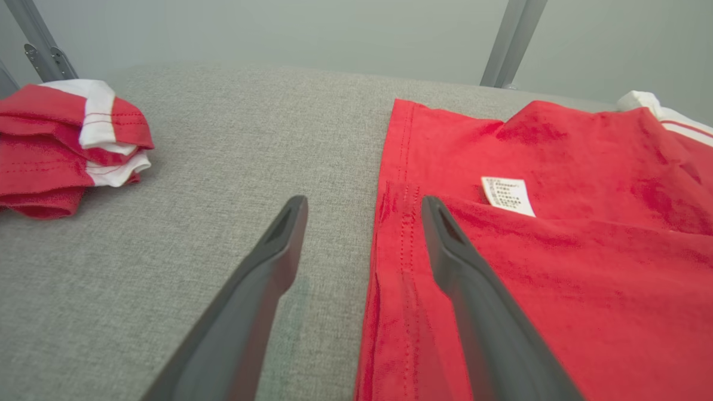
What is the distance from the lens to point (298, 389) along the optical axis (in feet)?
0.36

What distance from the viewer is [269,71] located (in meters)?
0.28

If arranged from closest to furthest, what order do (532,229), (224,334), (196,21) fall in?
(224,334)
(532,229)
(196,21)

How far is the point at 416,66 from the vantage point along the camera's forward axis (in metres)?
0.58

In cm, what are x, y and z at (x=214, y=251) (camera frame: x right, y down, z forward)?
(-7.0, 2.5, 14.4)

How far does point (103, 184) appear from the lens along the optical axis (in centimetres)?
15.6

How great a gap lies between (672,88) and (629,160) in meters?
0.65

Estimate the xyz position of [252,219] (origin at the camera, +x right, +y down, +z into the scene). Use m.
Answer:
(-0.056, 0.010, 0.158)

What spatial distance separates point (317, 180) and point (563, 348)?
0.14 meters

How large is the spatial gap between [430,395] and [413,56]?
59.5 cm

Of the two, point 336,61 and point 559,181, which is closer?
point 559,181

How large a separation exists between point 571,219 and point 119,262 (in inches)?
9.23

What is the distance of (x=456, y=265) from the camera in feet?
0.26

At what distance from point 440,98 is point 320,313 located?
21.1 centimetres

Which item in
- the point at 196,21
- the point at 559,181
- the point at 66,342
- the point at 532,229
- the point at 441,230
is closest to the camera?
the point at 441,230

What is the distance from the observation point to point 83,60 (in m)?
0.62

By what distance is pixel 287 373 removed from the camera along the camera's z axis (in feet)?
0.37

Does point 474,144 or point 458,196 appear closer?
point 458,196

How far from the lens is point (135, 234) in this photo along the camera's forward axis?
0.486 feet

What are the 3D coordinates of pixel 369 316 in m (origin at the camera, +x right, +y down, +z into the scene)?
(0.005, 0.048, 0.123)

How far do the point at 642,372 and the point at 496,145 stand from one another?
143 mm

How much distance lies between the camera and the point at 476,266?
0.08m

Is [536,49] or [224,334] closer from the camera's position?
[224,334]
